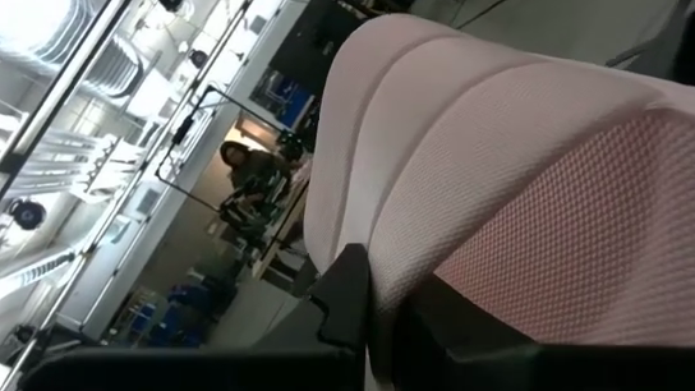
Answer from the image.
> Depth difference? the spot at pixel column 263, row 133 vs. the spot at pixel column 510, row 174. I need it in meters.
4.53 m
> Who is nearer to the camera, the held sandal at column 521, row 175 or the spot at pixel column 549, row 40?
the held sandal at column 521, row 175
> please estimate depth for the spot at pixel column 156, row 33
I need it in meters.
4.21 m
